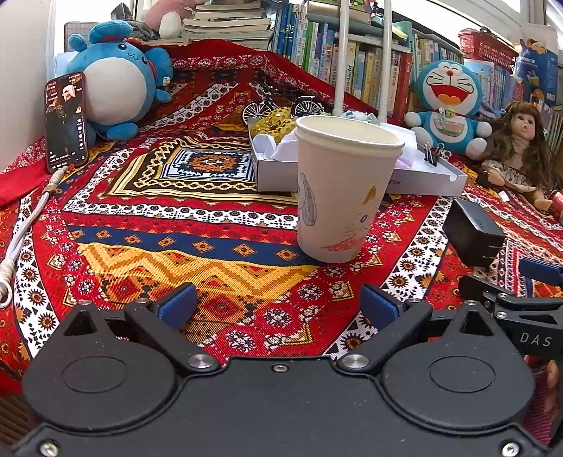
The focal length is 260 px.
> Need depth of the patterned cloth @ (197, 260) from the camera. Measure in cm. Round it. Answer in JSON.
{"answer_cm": 18}
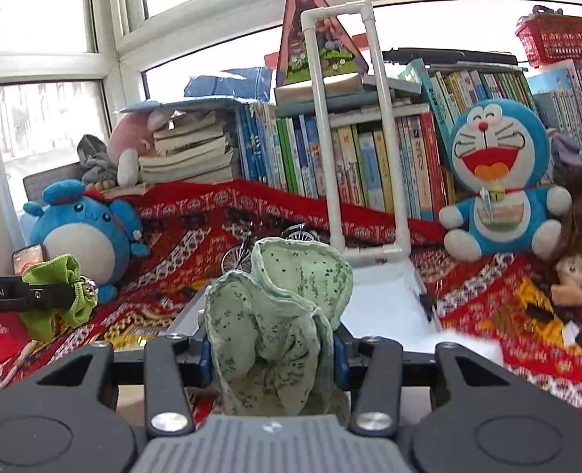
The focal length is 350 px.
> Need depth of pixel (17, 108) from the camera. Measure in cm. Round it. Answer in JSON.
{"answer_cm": 55}
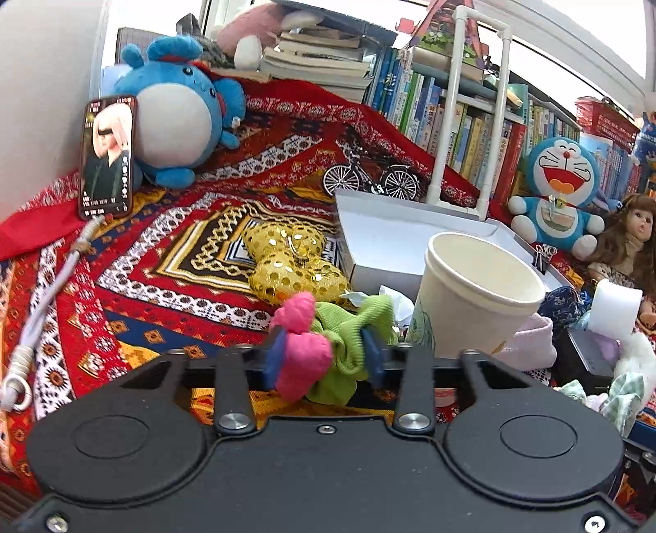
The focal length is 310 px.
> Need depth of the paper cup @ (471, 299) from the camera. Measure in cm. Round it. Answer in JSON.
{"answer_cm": 13}
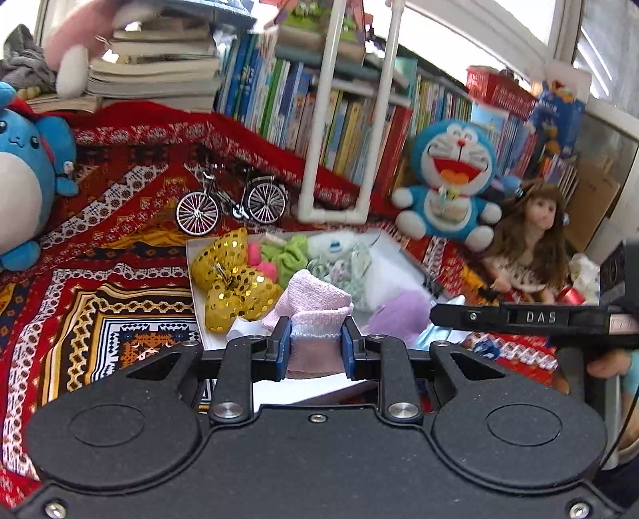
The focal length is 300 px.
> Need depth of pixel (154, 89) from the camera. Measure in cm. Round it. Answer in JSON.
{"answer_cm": 31}
